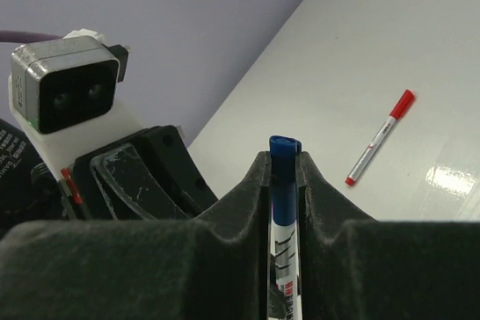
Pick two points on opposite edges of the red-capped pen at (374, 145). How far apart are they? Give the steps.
Real span ≈ 14.0 cm
Endpoints: (348, 185), (411, 92)
Span in pixels = √((411 - 348)² + (185 - 92)²) = 112 px
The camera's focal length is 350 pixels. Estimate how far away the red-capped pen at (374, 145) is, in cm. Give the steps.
Distance from the camera = focal length · real span / span in pixels = 350 · 14.0 / 112 = 43.8 cm
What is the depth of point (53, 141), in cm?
17.4
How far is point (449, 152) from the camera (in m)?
0.356
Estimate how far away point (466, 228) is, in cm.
3.4
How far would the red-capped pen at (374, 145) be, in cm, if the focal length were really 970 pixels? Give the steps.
Distance from the camera = focal length · real span / span in pixels = 970 · 14.0 / 112 = 121.2 cm
